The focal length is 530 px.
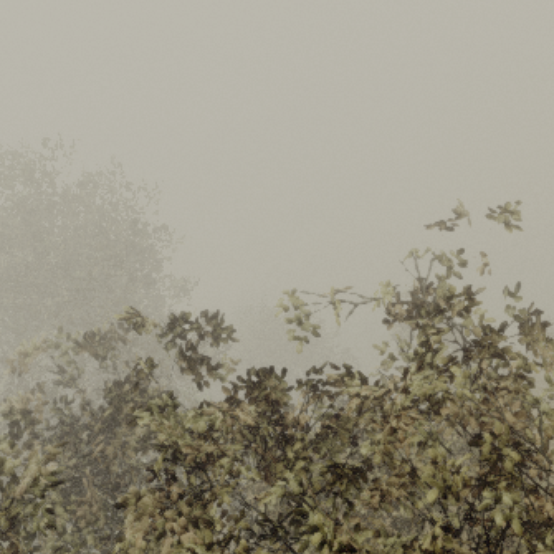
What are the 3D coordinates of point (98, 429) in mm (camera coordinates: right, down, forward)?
(-2513, 2158, 7148)

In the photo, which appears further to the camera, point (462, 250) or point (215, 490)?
point (462, 250)

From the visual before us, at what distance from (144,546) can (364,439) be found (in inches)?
220

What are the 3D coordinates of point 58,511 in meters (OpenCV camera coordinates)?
(-3.07, 3.32, 7.05)

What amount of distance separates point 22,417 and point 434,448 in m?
5.82

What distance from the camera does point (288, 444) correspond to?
5.31 m

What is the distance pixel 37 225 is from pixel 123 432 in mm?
14534

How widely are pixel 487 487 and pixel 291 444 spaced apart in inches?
74.0

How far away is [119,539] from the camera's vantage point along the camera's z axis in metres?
5.61

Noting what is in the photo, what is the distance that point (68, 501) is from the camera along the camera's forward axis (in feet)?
27.3

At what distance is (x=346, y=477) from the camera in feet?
14.9

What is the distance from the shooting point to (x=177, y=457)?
508 centimetres

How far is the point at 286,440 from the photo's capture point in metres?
5.60

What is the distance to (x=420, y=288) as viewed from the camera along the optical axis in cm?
625

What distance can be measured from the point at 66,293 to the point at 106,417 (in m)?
10.1

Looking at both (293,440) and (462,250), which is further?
(462,250)

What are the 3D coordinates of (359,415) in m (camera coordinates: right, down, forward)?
(0.89, 1.55, 5.75)

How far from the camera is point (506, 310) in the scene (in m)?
5.57

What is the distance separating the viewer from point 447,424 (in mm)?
5520

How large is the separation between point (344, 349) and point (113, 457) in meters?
33.4
